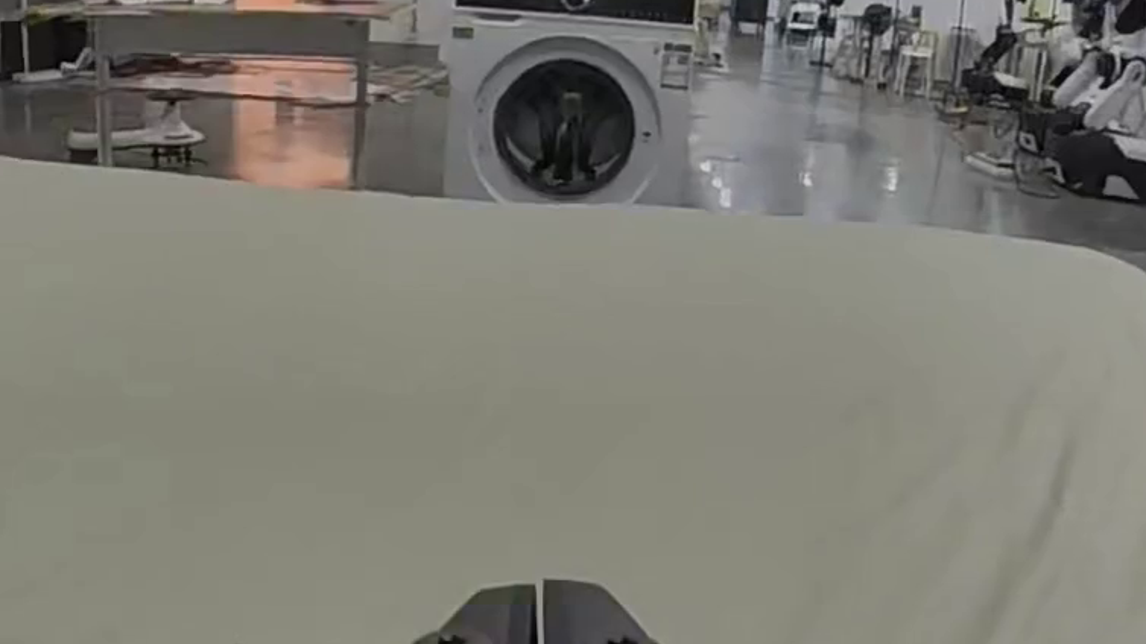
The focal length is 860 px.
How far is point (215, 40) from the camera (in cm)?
204.6
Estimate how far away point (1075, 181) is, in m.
4.183
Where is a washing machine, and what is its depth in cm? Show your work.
Pixel: (564, 66)
Edges: (449, 85), (689, 91)
Apparent size = sqrt((689 - 449)^2 + (91 - 85)^2) = 240 px
True size: about 58.3 cm
Distance = focal length * true size / apparent size = 860 * 58.3 / 240 = 208.9 cm
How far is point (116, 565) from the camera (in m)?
0.358
